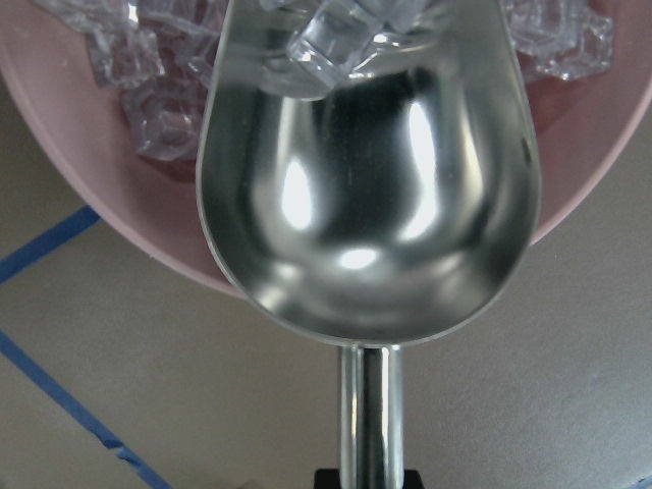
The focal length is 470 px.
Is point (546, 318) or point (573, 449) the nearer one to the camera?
point (546, 318)

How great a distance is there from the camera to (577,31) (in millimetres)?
157

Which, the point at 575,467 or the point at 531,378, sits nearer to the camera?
the point at 531,378

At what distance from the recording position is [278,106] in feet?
0.465

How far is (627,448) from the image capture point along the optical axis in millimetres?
350

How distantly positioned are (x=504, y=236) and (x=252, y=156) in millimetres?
78

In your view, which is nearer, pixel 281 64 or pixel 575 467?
pixel 281 64

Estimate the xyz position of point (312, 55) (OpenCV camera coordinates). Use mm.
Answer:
(-4, -56, 140)

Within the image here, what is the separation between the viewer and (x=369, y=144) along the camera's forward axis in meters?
0.141

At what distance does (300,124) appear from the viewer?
142 millimetres

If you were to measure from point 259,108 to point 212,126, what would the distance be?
0.60 inches

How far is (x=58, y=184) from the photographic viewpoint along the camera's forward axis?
0.233 m

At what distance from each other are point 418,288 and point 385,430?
40 millimetres

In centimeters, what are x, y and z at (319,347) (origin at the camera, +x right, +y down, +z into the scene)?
(-0.5, 6.3, 28.5)

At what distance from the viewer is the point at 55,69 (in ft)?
0.459

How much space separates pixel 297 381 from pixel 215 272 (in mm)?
157

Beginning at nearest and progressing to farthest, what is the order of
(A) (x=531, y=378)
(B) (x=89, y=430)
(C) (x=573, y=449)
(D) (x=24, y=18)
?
(D) (x=24, y=18)
(B) (x=89, y=430)
(A) (x=531, y=378)
(C) (x=573, y=449)

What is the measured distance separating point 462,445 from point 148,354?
219 millimetres

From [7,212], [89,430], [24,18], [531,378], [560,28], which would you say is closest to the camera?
[24,18]

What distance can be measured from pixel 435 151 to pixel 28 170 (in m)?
0.198

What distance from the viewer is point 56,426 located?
11.16 inches

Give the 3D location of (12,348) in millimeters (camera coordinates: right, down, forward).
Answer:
(-175, 59, 262)

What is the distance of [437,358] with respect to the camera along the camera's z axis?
29.8cm
